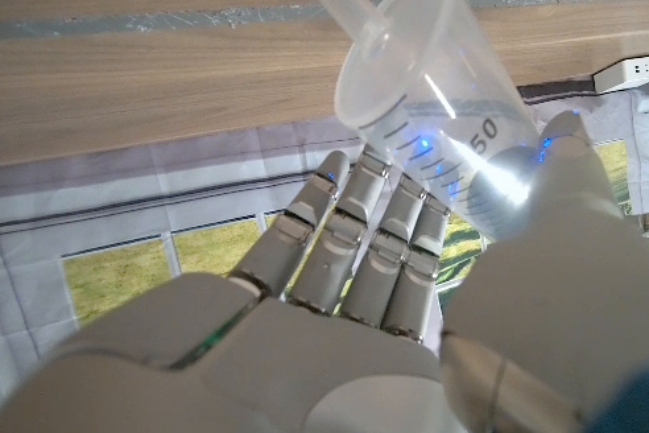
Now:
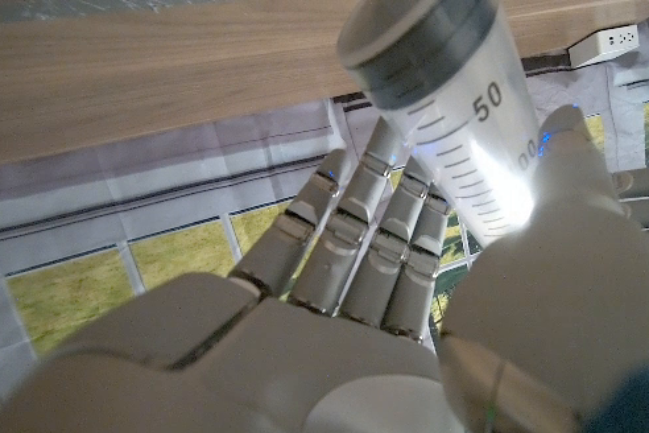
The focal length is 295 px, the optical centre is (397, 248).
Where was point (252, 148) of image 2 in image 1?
[290, 153]
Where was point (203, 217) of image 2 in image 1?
[240, 214]
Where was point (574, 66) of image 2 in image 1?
[599, 92]
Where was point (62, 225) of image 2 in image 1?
[115, 213]
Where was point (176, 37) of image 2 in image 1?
[243, 50]
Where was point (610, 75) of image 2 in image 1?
[634, 102]
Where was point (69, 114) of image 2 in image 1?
[137, 113]
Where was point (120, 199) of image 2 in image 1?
[168, 193]
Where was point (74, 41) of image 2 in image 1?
[160, 50]
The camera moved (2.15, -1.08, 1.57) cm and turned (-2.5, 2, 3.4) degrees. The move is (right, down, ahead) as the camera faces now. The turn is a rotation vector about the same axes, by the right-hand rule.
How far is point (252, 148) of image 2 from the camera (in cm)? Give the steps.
In image 1: (290, 153)
Lens distortion: small, but non-square pixels can throw off triangulation
Estimated depth ≈ 45.9 cm
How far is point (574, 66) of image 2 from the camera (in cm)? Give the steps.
In image 1: (599, 92)
Lens distortion: small, but non-square pixels can throw off triangulation
Estimated depth ≈ 67.6 cm
